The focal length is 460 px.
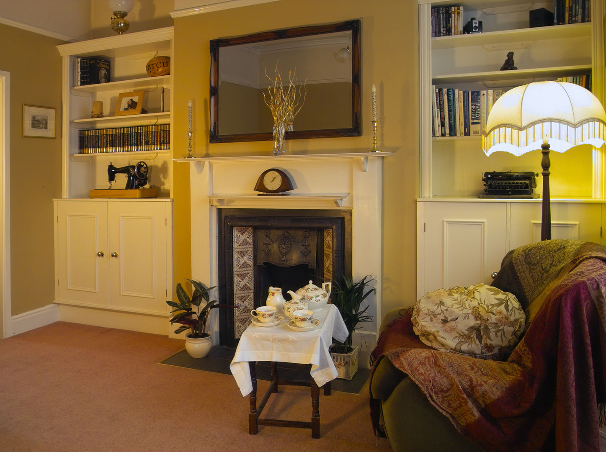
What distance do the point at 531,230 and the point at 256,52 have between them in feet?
7.25

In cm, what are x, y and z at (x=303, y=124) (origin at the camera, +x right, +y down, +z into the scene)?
(0, -71, 320)

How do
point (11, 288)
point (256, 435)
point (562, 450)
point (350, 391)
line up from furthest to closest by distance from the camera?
1. point (11, 288)
2. point (350, 391)
3. point (256, 435)
4. point (562, 450)

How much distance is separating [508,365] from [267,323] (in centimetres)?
106

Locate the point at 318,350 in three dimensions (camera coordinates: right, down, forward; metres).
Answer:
(0.07, 0.55, 2.04)

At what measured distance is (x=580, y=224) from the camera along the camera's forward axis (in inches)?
102

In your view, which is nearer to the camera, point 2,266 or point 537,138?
point 537,138

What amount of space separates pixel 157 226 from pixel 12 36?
1.95 meters

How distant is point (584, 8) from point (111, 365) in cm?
378

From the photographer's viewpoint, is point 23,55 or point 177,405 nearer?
point 177,405

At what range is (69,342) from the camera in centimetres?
362

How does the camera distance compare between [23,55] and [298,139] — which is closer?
[298,139]

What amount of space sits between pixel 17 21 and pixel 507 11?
3.76 metres

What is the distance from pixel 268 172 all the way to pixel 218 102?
723mm

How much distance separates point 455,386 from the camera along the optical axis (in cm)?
154

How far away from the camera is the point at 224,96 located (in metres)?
3.41

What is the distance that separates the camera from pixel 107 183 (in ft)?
14.3

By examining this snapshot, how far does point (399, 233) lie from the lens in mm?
3008

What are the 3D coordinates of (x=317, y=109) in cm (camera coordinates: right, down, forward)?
(10, -81, 315)

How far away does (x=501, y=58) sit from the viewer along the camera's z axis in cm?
310

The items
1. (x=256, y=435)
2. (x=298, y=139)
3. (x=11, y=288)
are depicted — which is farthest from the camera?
(x=11, y=288)

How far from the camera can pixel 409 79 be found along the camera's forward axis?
2.95 metres

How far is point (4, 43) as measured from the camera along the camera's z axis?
144 inches
